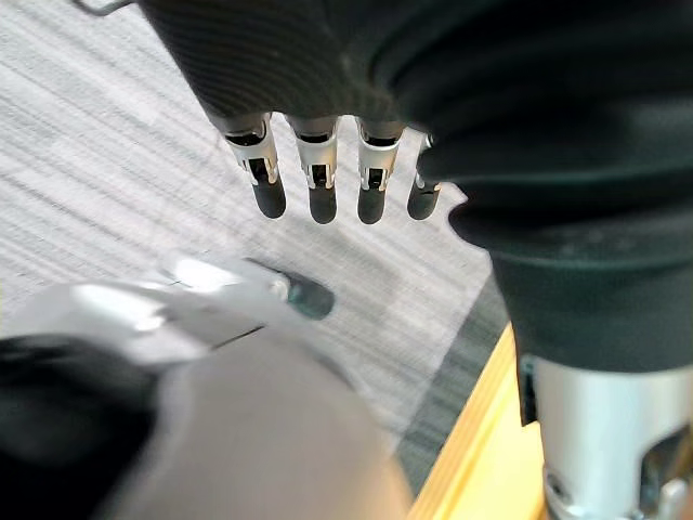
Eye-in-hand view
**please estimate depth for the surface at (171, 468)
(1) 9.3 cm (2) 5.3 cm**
1

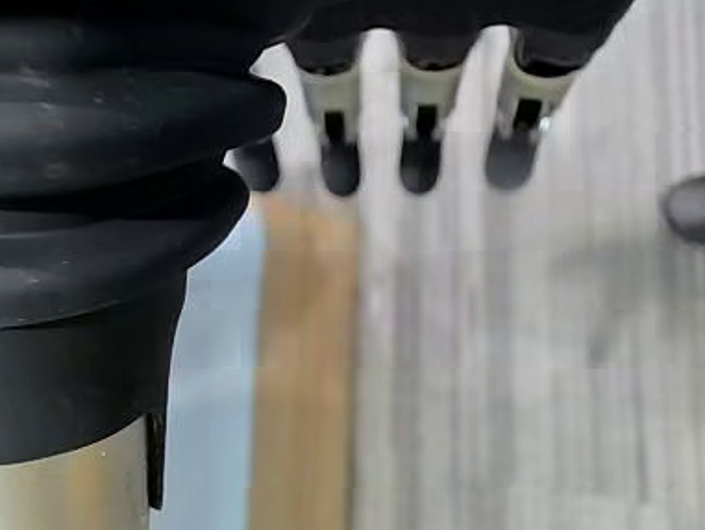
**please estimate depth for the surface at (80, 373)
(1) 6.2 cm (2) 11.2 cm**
1

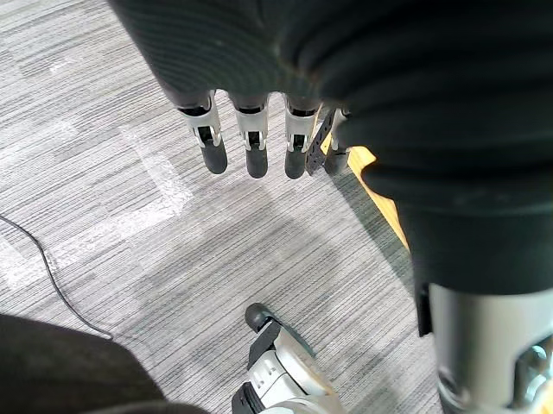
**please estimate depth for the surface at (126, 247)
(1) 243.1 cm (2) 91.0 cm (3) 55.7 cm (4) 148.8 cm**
3

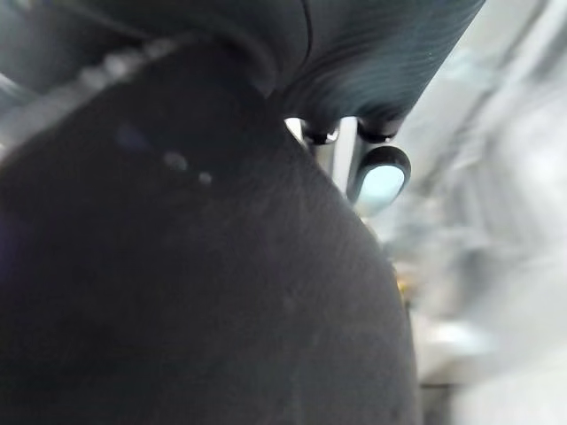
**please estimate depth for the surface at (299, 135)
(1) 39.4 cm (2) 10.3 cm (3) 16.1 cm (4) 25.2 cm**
2

